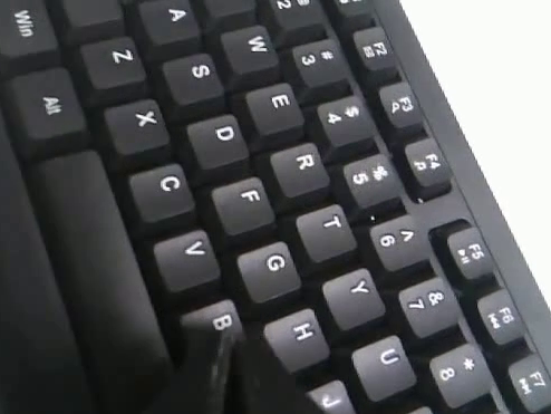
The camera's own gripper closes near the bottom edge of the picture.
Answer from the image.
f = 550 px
Depth of the keyboard @ 237,144 from the viewer? Report lengths in millimeters.
149 millimetres
Estimate the left/right move needed to align the gripper with the keyboard @ 237,144. Report lengths in millimeters.
Right 3 millimetres
